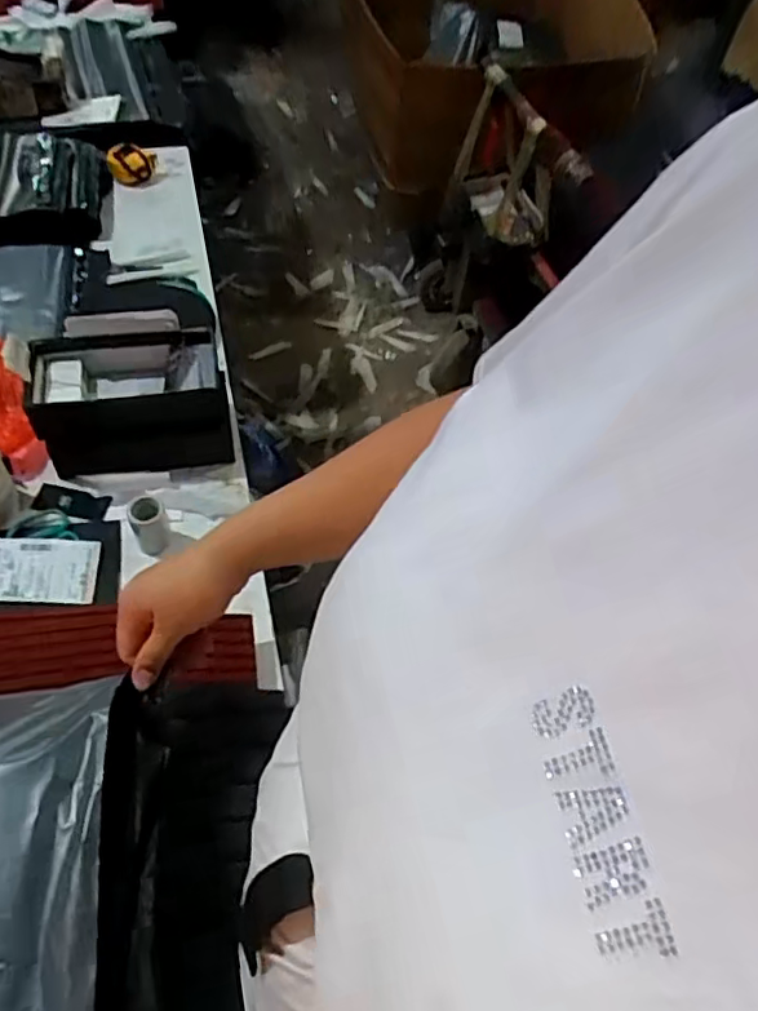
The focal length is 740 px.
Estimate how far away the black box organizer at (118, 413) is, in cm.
88.7
